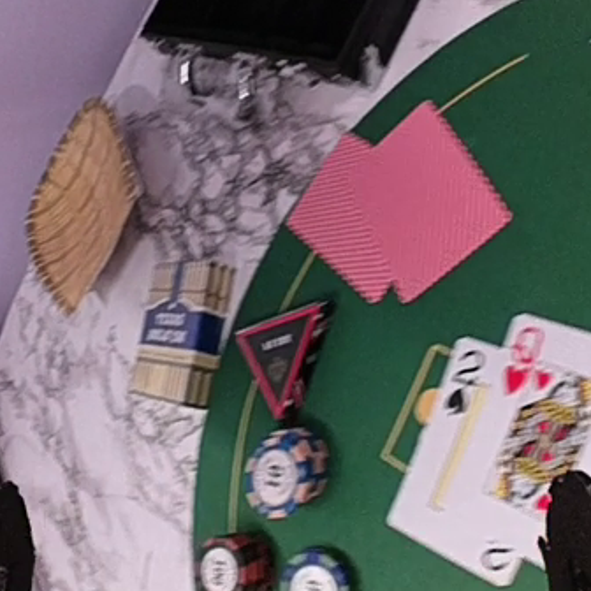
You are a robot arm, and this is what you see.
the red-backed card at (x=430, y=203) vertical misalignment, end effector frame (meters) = 0.030 down
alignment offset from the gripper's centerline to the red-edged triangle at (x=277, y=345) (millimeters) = 4 left; 108 down
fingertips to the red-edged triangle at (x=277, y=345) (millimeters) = 218
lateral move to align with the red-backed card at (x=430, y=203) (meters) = 0.069 right
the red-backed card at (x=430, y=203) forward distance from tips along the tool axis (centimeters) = 19.6
